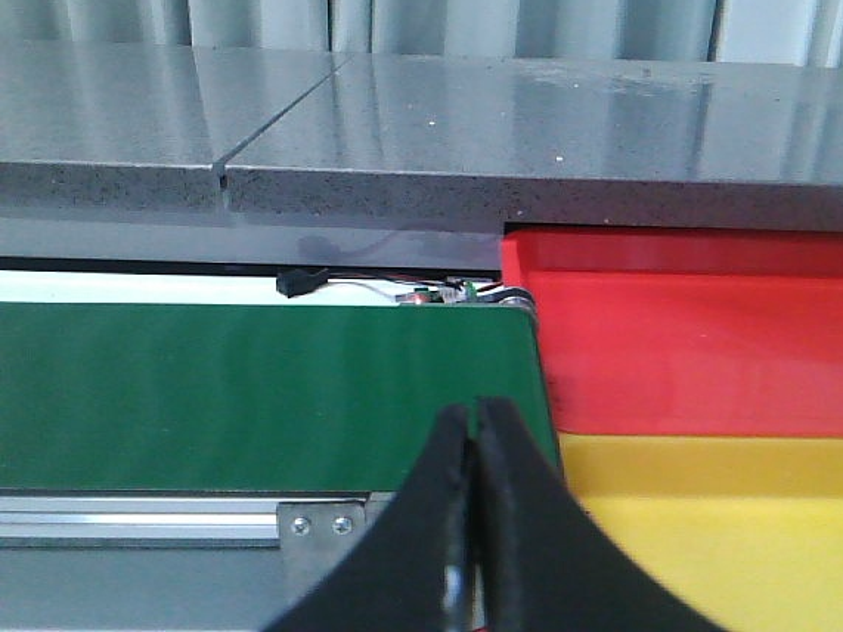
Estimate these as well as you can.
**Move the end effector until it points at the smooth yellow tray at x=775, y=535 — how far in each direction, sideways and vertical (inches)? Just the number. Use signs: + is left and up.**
(-5.7, -7.0)

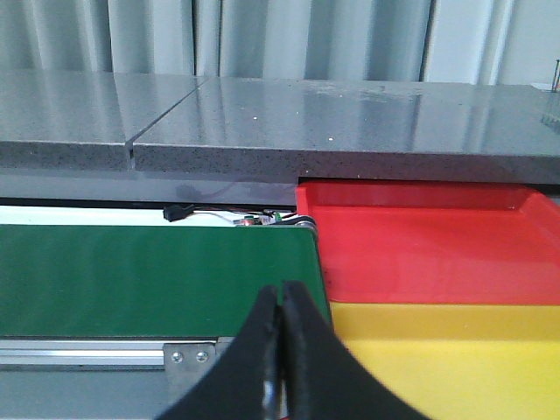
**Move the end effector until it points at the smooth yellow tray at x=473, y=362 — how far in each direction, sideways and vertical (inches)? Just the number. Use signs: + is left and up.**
(-6.1, -7.0)

